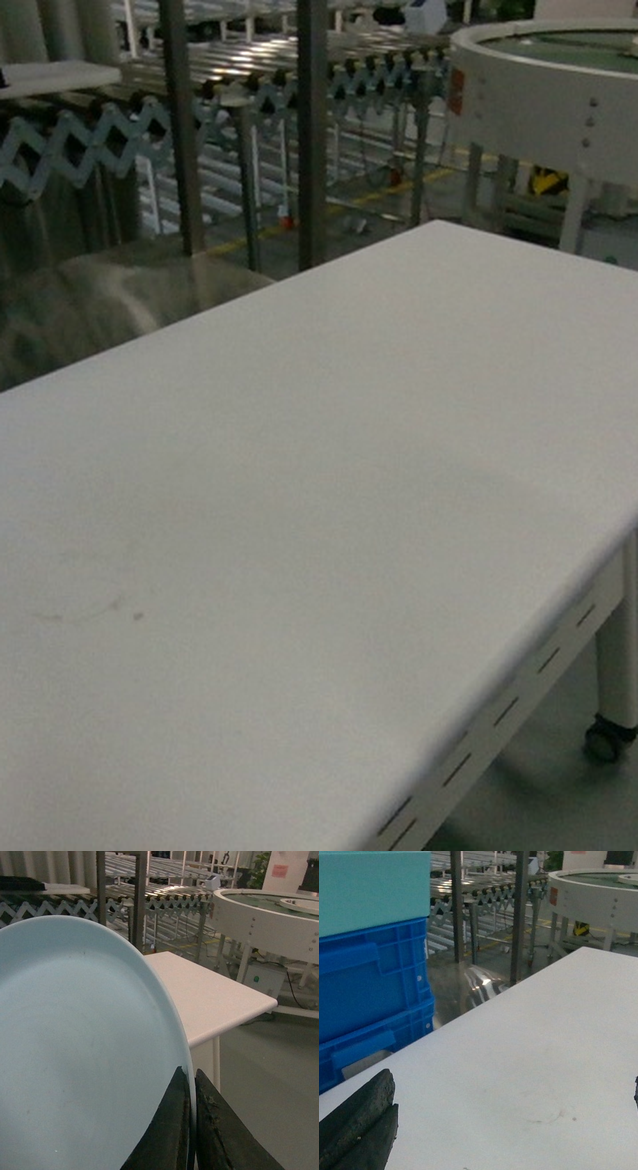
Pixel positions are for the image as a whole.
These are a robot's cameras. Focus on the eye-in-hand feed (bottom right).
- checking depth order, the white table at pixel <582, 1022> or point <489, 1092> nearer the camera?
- point <489, 1092>
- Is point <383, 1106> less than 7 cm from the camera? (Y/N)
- N
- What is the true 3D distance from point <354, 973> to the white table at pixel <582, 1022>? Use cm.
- approximately 43.7 cm
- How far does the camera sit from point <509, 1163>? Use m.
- approximately 0.335 m
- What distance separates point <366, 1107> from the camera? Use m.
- approximately 0.081 m
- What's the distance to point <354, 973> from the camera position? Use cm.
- approximately 46.3 cm
